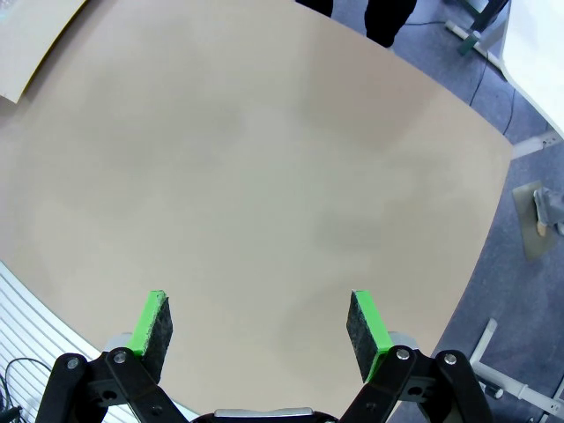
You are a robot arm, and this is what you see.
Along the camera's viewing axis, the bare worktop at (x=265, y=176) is 40.4 cm out.
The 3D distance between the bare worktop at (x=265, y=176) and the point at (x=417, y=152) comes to 21.9 cm.
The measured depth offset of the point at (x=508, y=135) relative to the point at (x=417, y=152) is 101.7 cm.
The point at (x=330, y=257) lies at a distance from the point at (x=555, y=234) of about 191.3 cm.
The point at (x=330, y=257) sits 40.1 cm from the camera.
